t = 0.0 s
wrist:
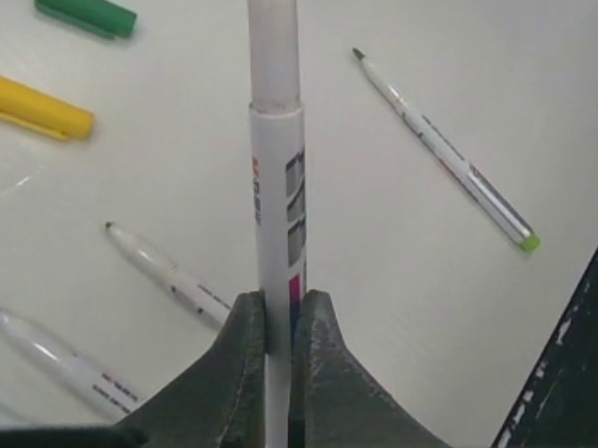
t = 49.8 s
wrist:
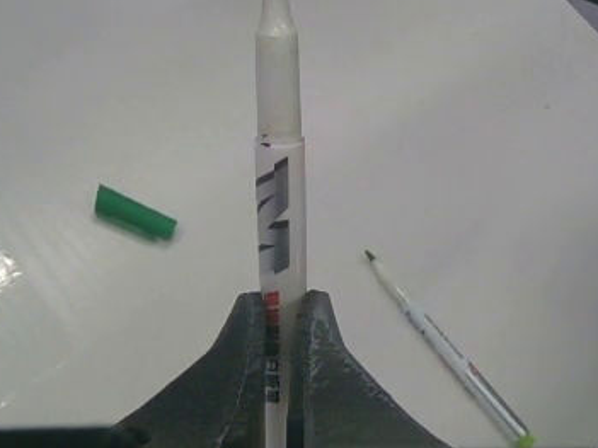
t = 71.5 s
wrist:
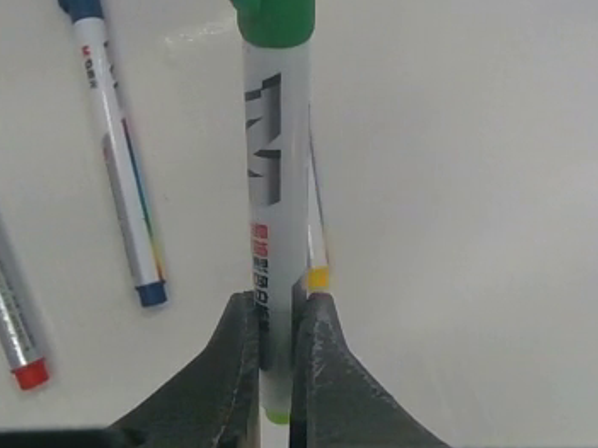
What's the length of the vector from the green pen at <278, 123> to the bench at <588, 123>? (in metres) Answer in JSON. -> {"value_m": 0.257}
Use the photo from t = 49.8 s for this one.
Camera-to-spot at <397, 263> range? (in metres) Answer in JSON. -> {"value_m": 0.381}
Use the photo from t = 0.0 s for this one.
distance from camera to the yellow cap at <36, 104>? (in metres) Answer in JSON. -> {"value_m": 0.245}
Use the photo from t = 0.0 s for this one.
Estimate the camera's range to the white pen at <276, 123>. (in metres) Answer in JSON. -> {"value_m": 0.118}
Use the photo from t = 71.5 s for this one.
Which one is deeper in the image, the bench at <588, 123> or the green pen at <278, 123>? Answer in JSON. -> {"value": "bench"}
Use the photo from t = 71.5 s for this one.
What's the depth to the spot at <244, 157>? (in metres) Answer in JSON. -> {"value_m": 0.248}
